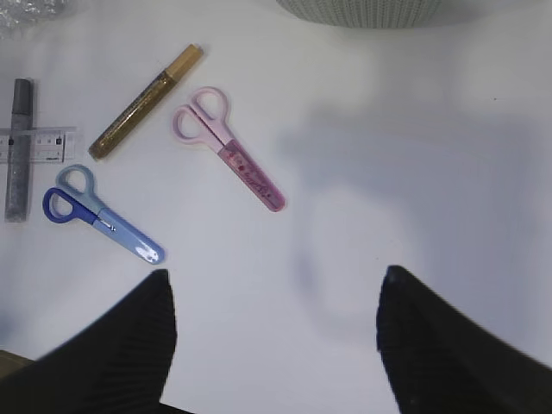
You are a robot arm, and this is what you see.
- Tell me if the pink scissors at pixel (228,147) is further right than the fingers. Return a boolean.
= false
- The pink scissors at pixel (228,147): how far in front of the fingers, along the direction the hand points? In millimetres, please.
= 231
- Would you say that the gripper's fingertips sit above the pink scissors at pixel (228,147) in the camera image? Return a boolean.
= false
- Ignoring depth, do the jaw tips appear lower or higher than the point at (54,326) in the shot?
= higher
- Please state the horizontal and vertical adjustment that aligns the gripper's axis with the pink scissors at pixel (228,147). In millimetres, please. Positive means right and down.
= -32, 38
